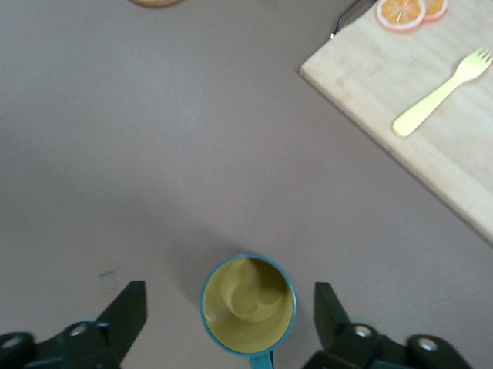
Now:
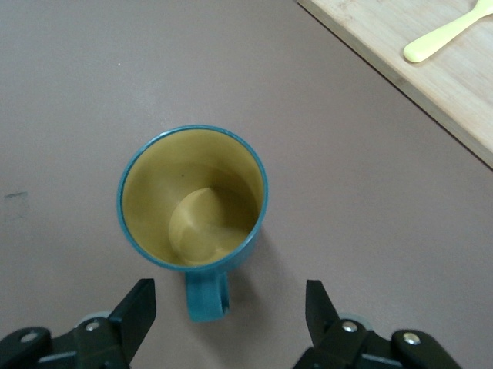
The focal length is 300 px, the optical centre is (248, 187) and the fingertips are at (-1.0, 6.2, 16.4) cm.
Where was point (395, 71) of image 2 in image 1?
[387, 143]
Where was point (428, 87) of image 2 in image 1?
[414, 156]
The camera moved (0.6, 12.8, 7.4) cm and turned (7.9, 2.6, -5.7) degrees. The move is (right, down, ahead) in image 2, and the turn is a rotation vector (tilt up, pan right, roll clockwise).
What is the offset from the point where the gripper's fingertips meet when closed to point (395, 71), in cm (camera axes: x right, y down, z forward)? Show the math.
Same point in image 1: (387, 143)
Lens distortion: small
With the camera's turn undone = (387, 143) rotated by (-7.9, -2.6, 5.7) degrees = (371, 198)
Parallax in y = 198 - 71 = 127 px
Pixels from centre = 198 - 187 = 11 px
Depth = (focal length · move down - pixels from centre · move ahead) / parallax = (300 · 12.8 - 11 · 7.4) / 127 = (3840 - 81.4) / 127 = 3758.6 / 127 = 29.6 cm
Right of the camera ≈ 14.6 cm
Down from the camera ≈ -11.6 cm
From the fingertips = (right, down, depth) - fingertips = (14.6, -11.6, 29.6) - (-1.0, 6.2, 16.4) = (15.6, -17.8, 13.2) cm
Is that point where the fingertips would close? no
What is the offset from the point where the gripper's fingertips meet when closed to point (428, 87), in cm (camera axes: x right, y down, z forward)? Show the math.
Same point in image 1: (414, 156)
Lens distortion: small
With the camera's turn undone = (414, 156) rotated by (-7.9, -2.6, 5.7) degrees = (397, 213)
Parallax in y = 213 - 87 = 126 px
Pixels from centre = 213 - 187 = 26 px
Depth = (focal length · move down - pixels from centre · move ahead) / parallax = (300 · 12.8 - 26 · 7.4) / 126 = (3840 - 192.4) / 126 = 3647.6 / 126 = 28.9 cm
Right of the camera ≈ 17.5 cm
Down from the camera ≈ -9.9 cm
From the fingertips = (right, down, depth) - fingertips = (17.5, -9.9, 28.9) - (-1.0, 6.2, 16.4) = (18.5, -16.1, 12.5) cm
Is that point where the fingertips would close? no
